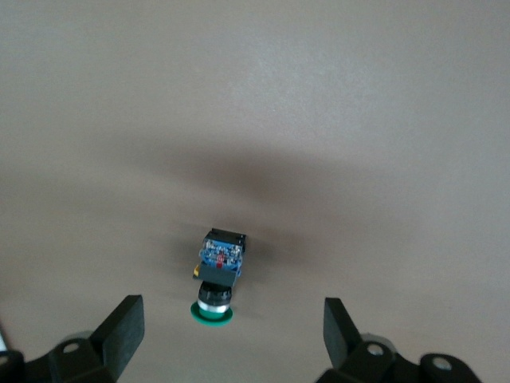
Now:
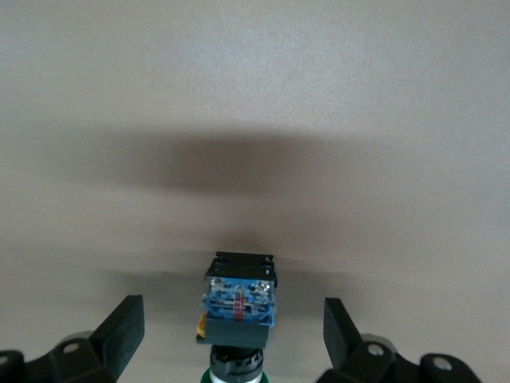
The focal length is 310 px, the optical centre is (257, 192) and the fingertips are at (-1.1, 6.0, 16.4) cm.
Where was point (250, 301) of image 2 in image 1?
[227, 256]
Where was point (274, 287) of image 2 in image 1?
[242, 251]
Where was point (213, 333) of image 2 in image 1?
[203, 274]
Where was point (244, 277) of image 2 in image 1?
[226, 242]
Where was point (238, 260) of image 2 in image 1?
[224, 233]
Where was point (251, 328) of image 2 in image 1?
[225, 273]
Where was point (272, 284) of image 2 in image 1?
[241, 249]
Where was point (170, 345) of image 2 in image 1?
[174, 284]
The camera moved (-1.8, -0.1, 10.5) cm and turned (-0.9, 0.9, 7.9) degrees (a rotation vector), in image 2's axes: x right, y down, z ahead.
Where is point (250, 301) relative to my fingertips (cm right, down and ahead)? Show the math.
Match in image 1: (227, 256)
Lens distortion: small
With the camera's turn undone = (227, 256) rotated by (0.9, -0.9, -7.9) degrees = (231, 255)
Disparity in y = 255 - 301 = -46 px
Pixels from centre = 255 - 192 = 63 px
Depth = (focal length × move down - pixels from centre × move ahead) / disparity = (310 × (-0.1) - 63 × 10.5) / (-46) = (-31 - 661.5) / (-46) = -692.5 / (-46) = 15.1 cm
Right of the camera = (x - centre x) × depth / focal length = (250 - 257) × 15.1 / 310 = -0.3 cm
Down from the camera = (y - centre y) × depth / focal length = (301 - 192) × 15.1 / 310 = 5.3 cm
Offset = (right, down, depth) - fingertips = (-0.3, 5.3, 15.1) - (-1.1, 6.0, 16.4) = (0.8, -0.7, -1.3) cm
Between the fingers? yes
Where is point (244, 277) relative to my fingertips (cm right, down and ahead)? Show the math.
Match in image 1: (226, 242)
Lens distortion: small
With the camera's turn undone = (226, 242) rotated by (0.9, -0.9, -7.9) degrees = (228, 241)
Disparity in y = 241 - 277 = -36 px
Pixels from centre = 241 - 192 = 49 px
Depth = (focal length × move down - pixels from centre × move ahead) / disparity = (310 × (-0.1) - 49 × 10.5) / (-36) = (-31 - 514.5) / (-36) = -545.5 / (-36) = 15.2 cm
Right of the camera = (x - centre x) × depth / focal length = (244 - 257) × 15.2 / 310 = -0.6 cm
Down from the camera = (y - centre y) × depth / focal length = (277 - 192) × 15.2 / 310 = 4.2 cm
Offset = (right, down, depth) - fingertips = (-0.6, 4.2, 15.2) - (-1.1, 6.0, 16.4) = (0.5, -1.8, -1.2) cm
Between the fingers? no
